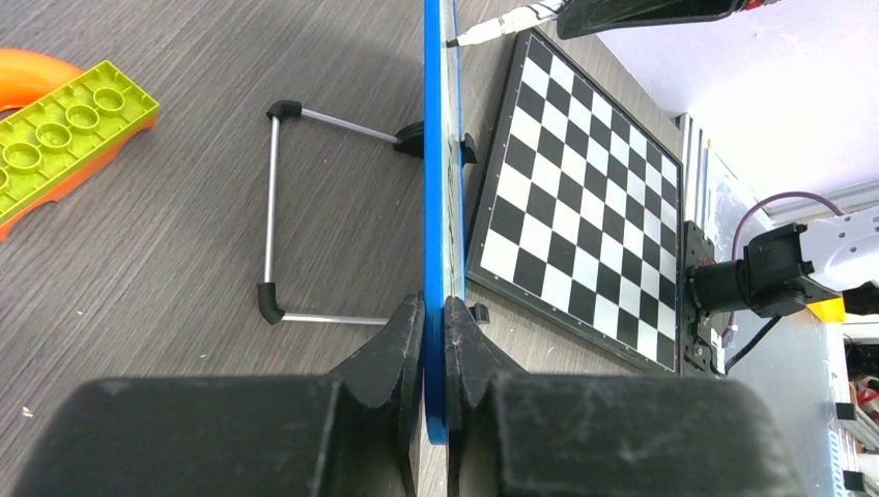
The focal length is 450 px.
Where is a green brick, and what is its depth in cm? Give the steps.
Position in the image: (59, 134)
Opposite edges: (35, 102), (81, 167)
Size in the image = √((81 - 35)² + (167 - 102)²) = 80 px
Physical size ≈ 3.6 cm
Distance = focal length · physical size / size in the image = 450 · 3.6 / 80 = 20.2 cm
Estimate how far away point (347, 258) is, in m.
0.318
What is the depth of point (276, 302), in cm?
28.0
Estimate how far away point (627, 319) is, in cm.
46.4
